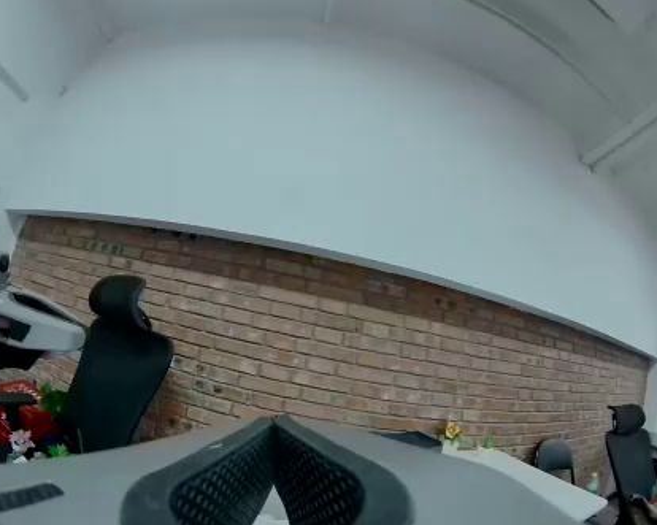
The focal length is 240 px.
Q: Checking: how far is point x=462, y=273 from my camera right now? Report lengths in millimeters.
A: 926 mm
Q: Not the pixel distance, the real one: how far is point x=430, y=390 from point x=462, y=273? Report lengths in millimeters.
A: 491 mm
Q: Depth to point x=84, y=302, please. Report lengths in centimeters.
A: 73.2 cm
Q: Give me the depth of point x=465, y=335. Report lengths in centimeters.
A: 101.0 cm
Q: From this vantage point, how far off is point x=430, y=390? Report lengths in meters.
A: 0.907 m
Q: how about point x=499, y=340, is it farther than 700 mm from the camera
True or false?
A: true
